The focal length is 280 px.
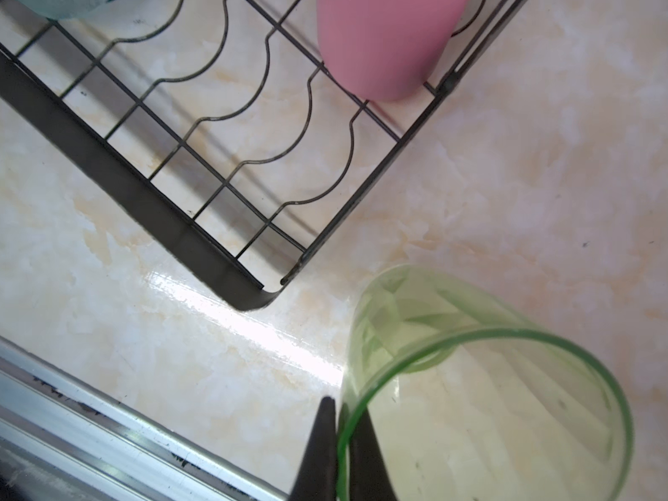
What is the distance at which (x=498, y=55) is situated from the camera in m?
0.20

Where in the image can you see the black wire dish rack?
(82,142)

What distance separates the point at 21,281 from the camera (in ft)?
0.69

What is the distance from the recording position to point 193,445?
0.696 feet

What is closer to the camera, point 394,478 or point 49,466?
point 394,478

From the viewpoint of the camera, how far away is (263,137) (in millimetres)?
202

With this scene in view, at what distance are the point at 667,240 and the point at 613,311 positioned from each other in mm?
63

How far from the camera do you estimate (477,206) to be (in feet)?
0.67

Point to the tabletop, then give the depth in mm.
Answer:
(594, 173), 201 mm

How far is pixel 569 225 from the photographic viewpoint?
7.98 inches

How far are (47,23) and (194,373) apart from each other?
0.25 metres

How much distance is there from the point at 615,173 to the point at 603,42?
8.7cm

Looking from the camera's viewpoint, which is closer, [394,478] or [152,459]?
[394,478]

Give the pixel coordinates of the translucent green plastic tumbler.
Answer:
[485, 392]

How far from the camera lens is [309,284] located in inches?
8.13

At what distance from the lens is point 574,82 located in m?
0.20

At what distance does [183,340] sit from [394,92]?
0.21 meters

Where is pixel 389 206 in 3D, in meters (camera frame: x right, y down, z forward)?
(0.040, -0.030, 0.204)

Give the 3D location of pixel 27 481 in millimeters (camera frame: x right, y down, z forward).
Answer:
(-222, 157, 208)

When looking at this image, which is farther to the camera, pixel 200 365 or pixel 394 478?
pixel 200 365
